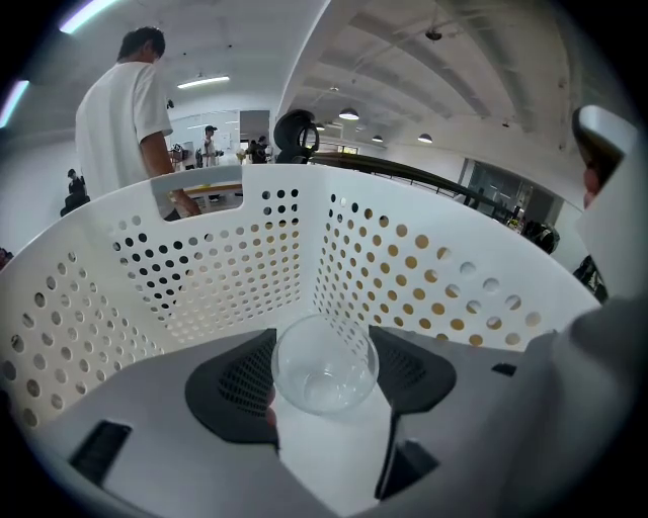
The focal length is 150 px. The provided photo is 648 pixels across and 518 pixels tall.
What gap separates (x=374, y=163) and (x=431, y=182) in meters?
0.55

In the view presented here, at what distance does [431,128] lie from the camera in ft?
13.51

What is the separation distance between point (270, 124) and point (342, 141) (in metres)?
3.33

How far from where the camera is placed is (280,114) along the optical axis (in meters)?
3.22

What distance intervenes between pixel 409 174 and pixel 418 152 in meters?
6.50

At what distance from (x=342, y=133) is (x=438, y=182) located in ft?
20.84

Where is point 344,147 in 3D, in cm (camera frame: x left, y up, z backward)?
(-101.3, 476.3, -593.1)

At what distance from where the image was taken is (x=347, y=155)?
690 mm

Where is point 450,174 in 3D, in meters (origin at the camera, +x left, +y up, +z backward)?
(-4.736, 2.967, -4.293)

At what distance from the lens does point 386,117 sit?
5.06 m

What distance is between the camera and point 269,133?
12.313ft

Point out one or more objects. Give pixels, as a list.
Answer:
- clear plastic cup [324, 365]

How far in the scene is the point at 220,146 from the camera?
10.811ft

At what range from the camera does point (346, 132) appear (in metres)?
5.36

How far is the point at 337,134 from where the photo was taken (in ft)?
17.79
